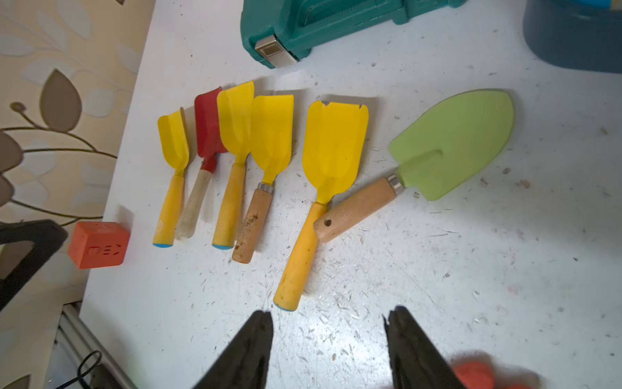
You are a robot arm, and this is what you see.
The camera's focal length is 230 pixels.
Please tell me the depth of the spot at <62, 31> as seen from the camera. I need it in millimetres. 481 mm
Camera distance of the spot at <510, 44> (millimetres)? 180 mm
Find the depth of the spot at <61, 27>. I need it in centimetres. 48.0 cm
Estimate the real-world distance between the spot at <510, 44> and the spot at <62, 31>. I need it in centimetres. 73.8 cm
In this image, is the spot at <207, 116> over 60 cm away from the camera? No
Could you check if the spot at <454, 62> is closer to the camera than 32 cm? Yes
